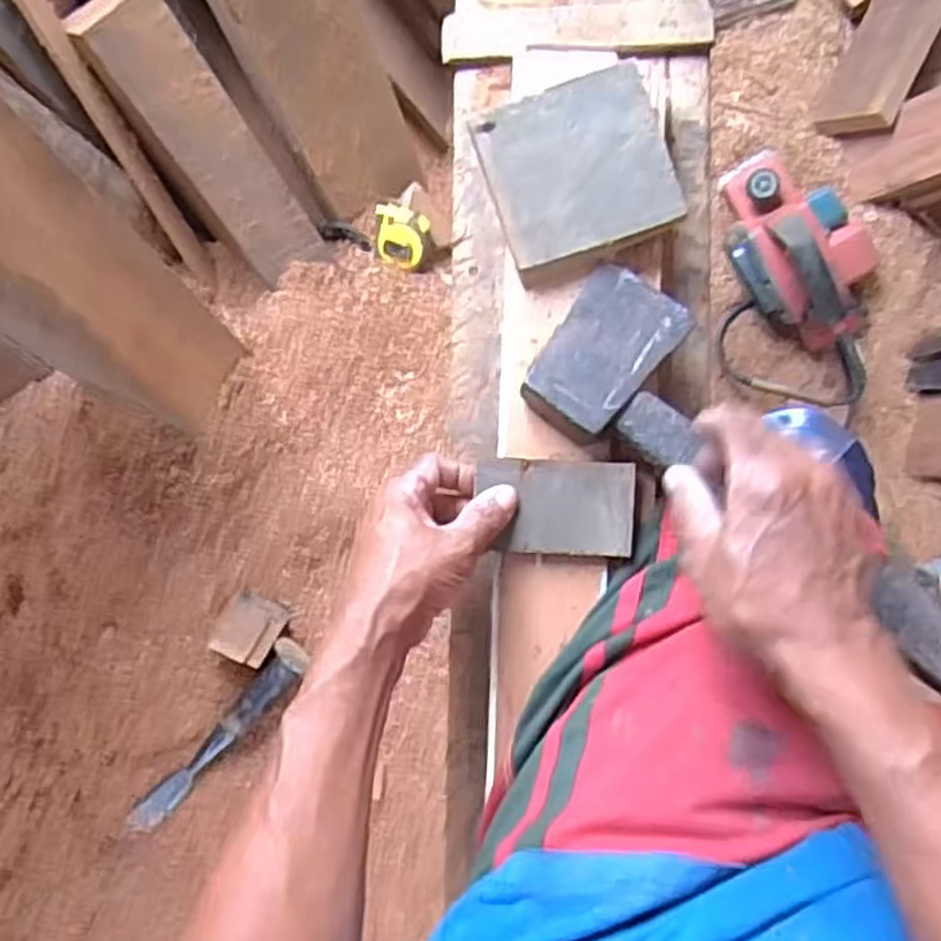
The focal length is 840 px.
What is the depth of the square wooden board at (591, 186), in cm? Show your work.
Edge pixels: (491, 200), (663, 134)
Real size ≈ 12.0 cm
Apparent size = sqrt((663 - 491)^2 + (200 - 134)^2) = 184 px
Depth = focal length * real size / apparent size = 840 * 12.0 / 184 = 54.8 cm
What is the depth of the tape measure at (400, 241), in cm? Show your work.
Edge pixels: (403, 205), (403, 270)
Real size ≈ 7.6 cm
Apparent size = 270 - 205 = 65 px
Depth = focal length * real size / apparent size = 840 * 7.6 / 65 = 98.2 cm
